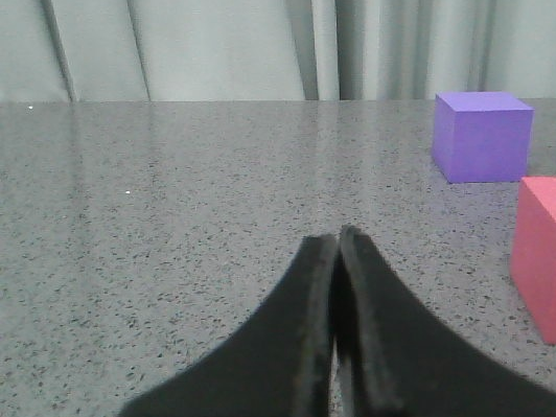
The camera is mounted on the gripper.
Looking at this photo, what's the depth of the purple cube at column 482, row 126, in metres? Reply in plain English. Looking through the camera, the purple cube at column 482, row 126 is about 0.392 m away.
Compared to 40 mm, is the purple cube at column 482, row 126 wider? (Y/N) Y
